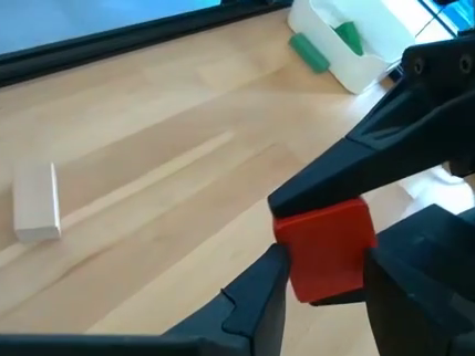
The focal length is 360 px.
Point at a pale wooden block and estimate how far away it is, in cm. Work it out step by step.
Location: (37, 220)
Edges: (32, 163), (38, 240)
Span in pixels = sqrt((38 - 32)^2 + (240 - 163)^2) = 77 px
Actual span: about 6.6 cm
Distance = focal length * actual span / span in pixels = 360 * 6.6 / 77 = 30.9 cm
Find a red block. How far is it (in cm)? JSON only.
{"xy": [328, 236], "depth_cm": 11.2}
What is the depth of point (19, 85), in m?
0.355
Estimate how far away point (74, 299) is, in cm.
29.6
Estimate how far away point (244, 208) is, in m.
0.411
